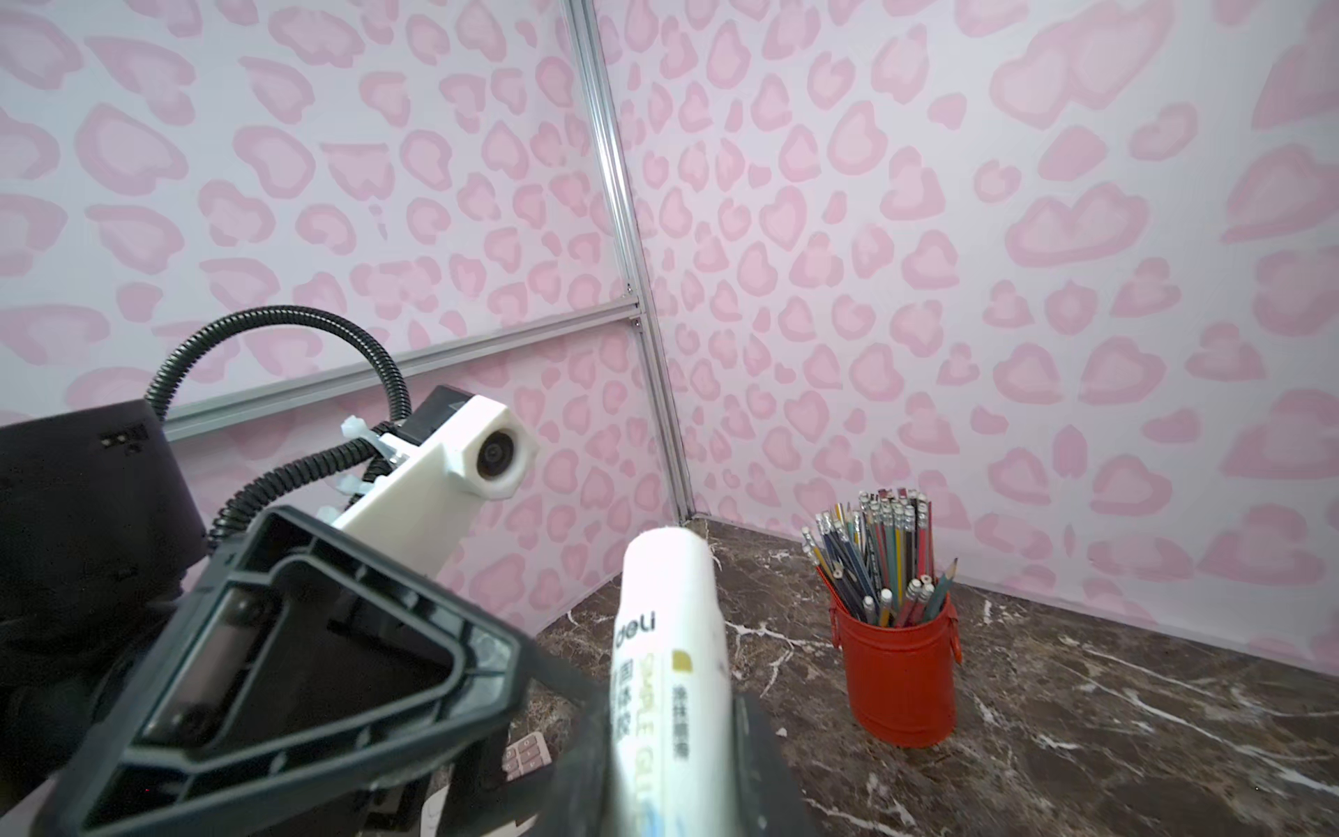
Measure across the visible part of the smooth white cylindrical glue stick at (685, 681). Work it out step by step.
Actual size: about 2.3 cm
Edge pixels: (610, 683), (730, 681)
Apparent size = sqrt((730 - 610)^2 + (683 - 681)^2) = 120 px
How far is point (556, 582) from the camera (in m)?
0.79
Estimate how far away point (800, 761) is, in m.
0.41
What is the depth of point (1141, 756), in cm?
35.9
